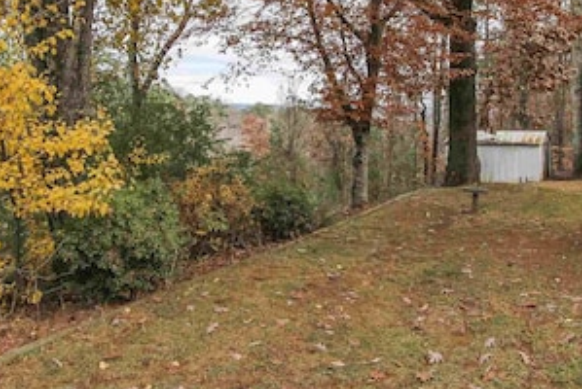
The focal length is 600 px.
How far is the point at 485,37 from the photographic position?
12875mm

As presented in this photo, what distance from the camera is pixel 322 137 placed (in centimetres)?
1574

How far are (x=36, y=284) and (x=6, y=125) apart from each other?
1.70 m

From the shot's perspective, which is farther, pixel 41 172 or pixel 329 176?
pixel 329 176

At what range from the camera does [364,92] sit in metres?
9.21

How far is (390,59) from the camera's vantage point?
9386mm

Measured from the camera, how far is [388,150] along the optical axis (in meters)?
16.0

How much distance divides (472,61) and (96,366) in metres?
8.97

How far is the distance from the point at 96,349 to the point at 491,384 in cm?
274

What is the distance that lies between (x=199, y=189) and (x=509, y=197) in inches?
239

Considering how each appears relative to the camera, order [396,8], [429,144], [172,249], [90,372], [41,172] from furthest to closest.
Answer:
1. [429,144]
2. [396,8]
3. [172,249]
4. [41,172]
5. [90,372]

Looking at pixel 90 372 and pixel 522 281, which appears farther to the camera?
pixel 522 281

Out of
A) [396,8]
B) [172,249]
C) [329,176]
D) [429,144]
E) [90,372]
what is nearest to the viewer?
[90,372]

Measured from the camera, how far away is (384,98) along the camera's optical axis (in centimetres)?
986

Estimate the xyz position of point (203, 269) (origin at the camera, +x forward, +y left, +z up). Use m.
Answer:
(6.94, 0.99, -0.81)

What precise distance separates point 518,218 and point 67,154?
242 inches

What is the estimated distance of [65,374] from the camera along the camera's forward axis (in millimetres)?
4167

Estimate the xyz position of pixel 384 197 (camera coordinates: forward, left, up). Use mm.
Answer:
(14134, -2163, -17)

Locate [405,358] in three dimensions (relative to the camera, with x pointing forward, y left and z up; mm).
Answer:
(4146, -754, -1058)

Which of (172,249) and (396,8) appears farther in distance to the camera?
(396,8)

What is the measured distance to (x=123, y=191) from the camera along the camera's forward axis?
5848mm

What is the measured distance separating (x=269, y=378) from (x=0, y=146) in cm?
271

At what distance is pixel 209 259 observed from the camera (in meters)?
7.46
